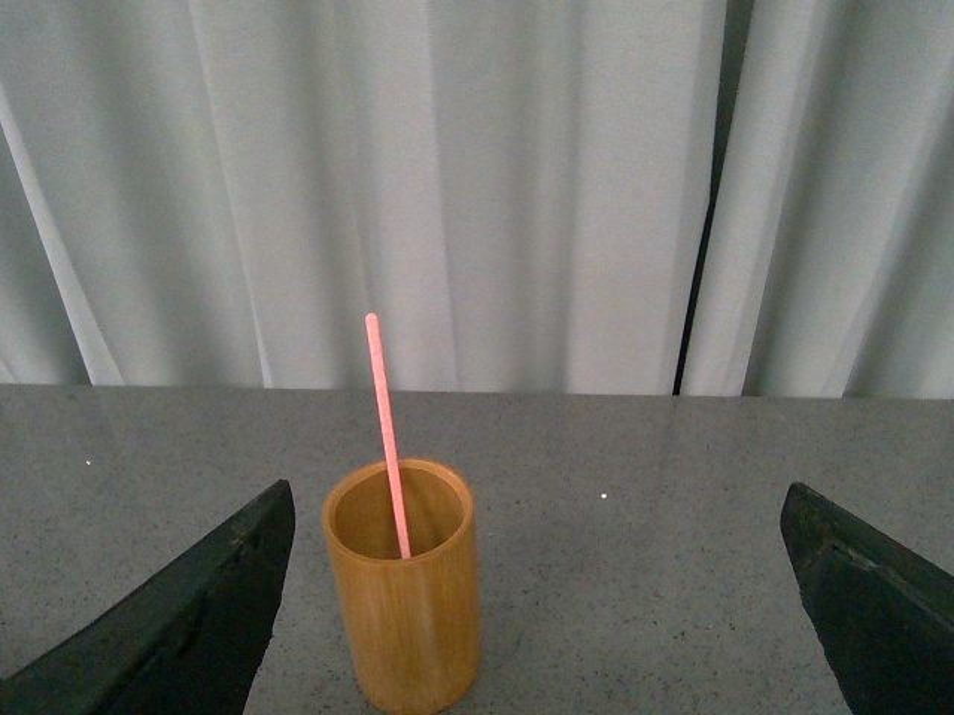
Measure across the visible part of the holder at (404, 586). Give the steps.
Actual span ≈ 7.5 cm
Edges: (338, 590), (477, 583)
Span in the image = √((477 - 338)² + (590 - 583)²) = 139 px
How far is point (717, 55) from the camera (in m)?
0.490
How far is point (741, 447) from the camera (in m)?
0.568
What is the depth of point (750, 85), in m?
0.503
